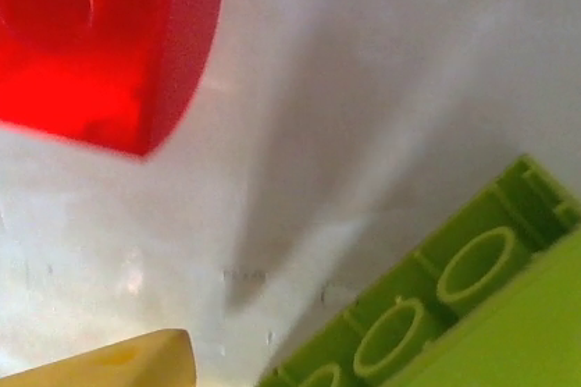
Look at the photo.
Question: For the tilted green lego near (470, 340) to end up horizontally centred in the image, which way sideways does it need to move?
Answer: left

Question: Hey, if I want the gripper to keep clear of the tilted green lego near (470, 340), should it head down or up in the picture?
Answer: down

